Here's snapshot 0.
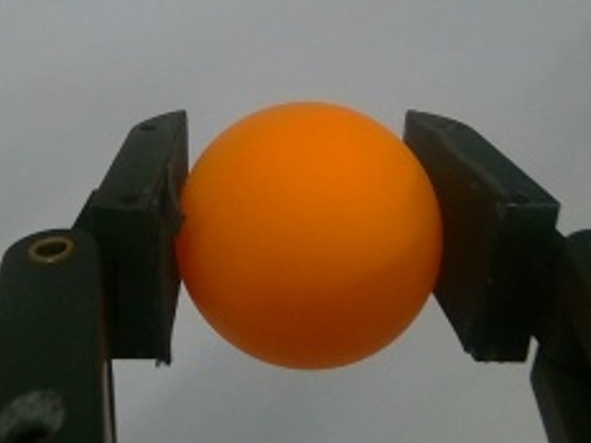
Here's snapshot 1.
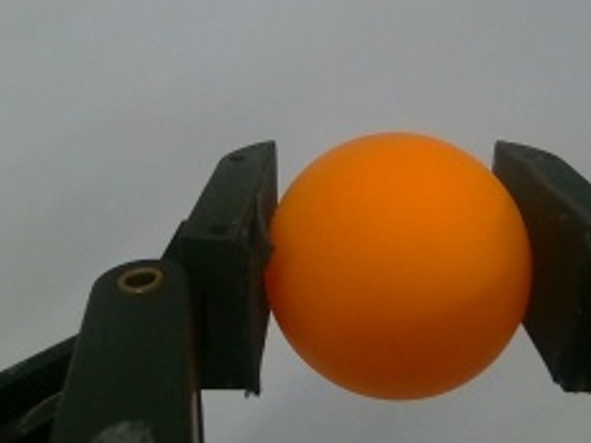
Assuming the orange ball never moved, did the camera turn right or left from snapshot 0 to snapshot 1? left
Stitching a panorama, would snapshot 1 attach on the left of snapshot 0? yes
